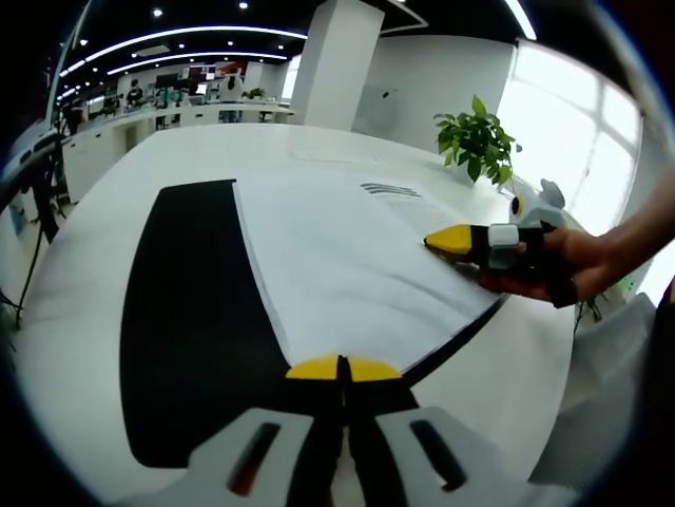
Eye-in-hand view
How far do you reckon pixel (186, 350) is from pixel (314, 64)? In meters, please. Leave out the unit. 3.01
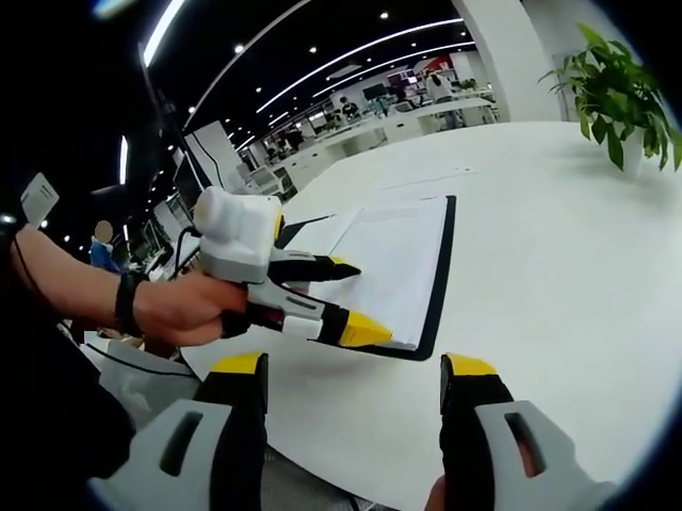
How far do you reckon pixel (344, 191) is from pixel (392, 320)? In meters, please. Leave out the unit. 0.54
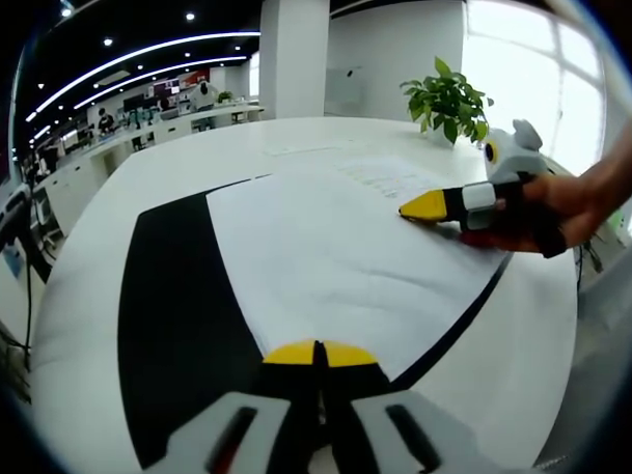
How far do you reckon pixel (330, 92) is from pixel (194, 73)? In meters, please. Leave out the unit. 5.23
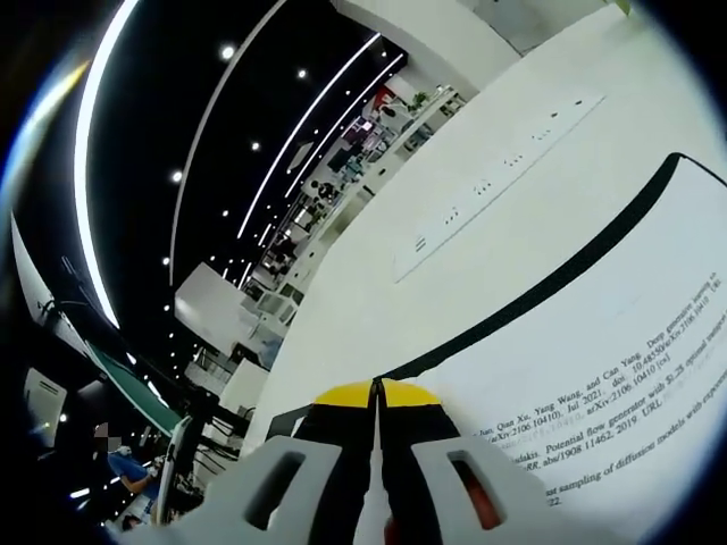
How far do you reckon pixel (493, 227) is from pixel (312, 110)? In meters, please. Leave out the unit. 5.26
